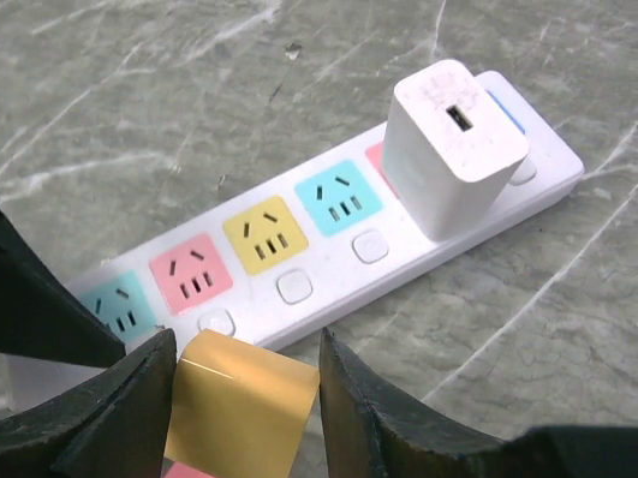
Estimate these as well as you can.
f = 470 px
**What's the distance from my viewpoint to the yellow plug adapter at (x=244, y=399)? Use a full sentence.**
The camera is separated from the yellow plug adapter at (x=244, y=399) by 13.7 cm.

**Hey, how wide's the white adapter at (x=454, y=149)? Use a full sentence.**
The real-world width of the white adapter at (x=454, y=149) is close to 5.8 cm.

**Quick check: how far is the power strip at (x=319, y=240) from the white adapter at (x=454, y=149)? Use a full sentence.**
Measured point to point, the power strip at (x=319, y=240) and the white adapter at (x=454, y=149) are 7.7 cm apart.

